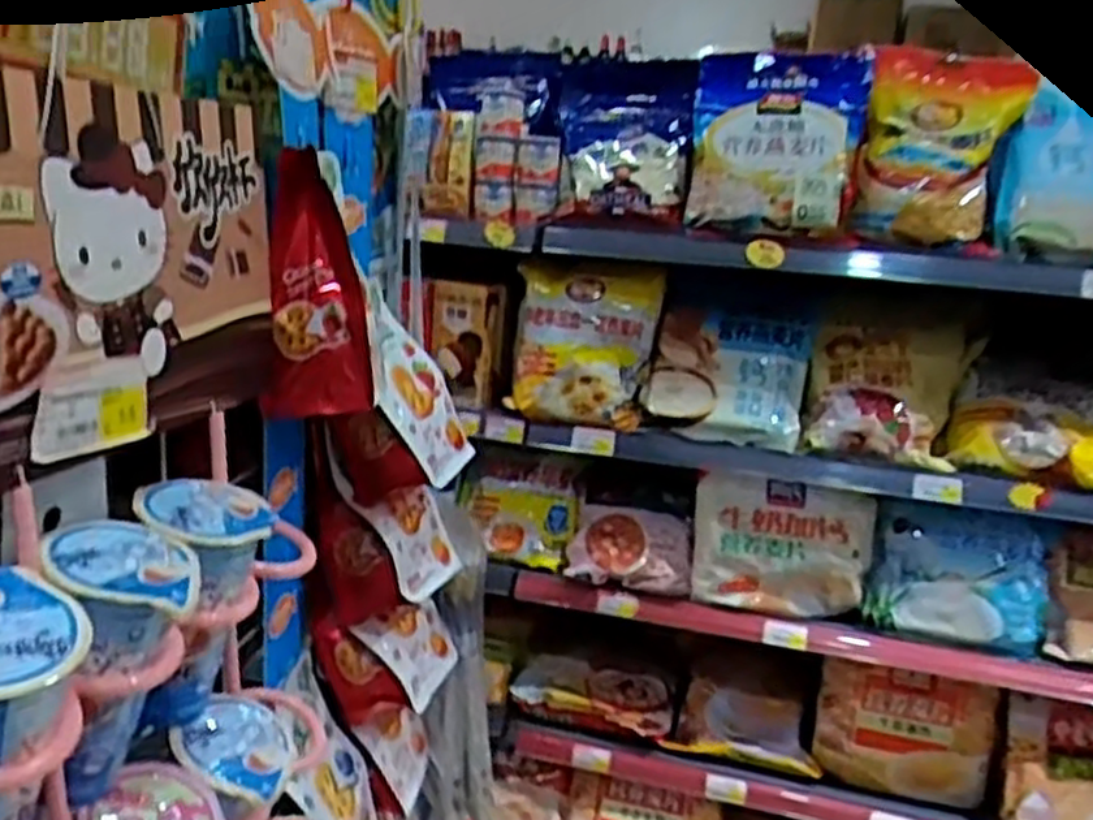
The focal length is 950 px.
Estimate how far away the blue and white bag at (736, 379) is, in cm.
170.4
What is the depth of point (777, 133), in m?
1.585
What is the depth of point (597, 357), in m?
1.686
